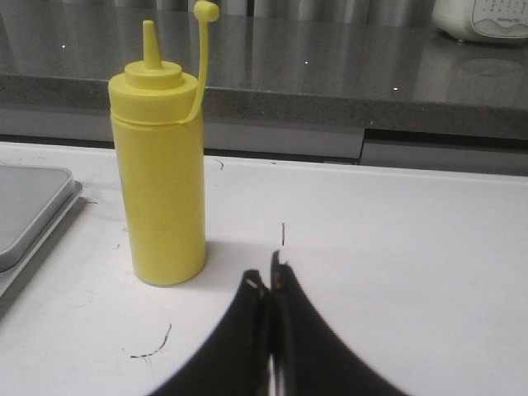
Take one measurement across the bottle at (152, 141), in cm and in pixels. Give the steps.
Physical span ≈ 6.0 cm
Opposite edges: (114, 139), (202, 144)
Span in the image = √((202 − 114)² + (144 − 139)²) = 88 px
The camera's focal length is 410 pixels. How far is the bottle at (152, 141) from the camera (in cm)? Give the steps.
Distance = focal length × physical span ÷ span in the image = 410 × 6.0 ÷ 88 = 28.0 cm
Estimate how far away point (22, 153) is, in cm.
52.5
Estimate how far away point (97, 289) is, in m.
0.328
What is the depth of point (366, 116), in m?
0.505
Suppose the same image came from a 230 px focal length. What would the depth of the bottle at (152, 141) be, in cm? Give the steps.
Distance = focal length × physical span ÷ span in the image = 230 × 6.0 ÷ 88 = 15.7 cm
